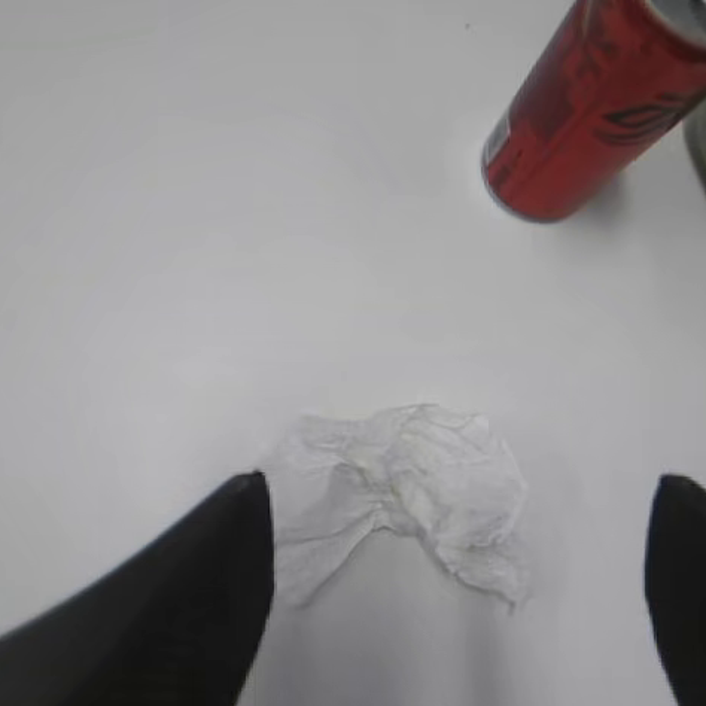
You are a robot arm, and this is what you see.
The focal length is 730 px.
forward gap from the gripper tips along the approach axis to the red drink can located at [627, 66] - 0.14 m
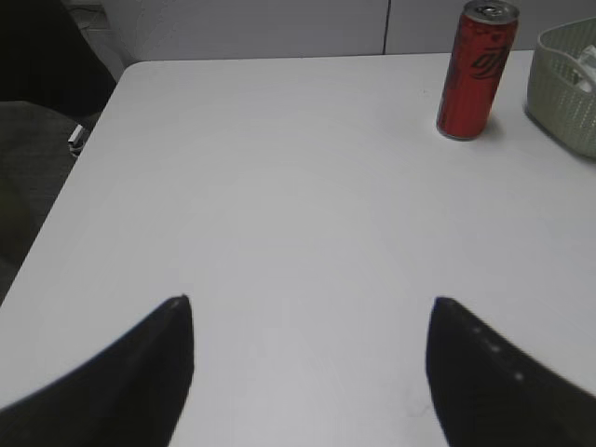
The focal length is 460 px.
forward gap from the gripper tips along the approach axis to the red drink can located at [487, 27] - 0.37 m
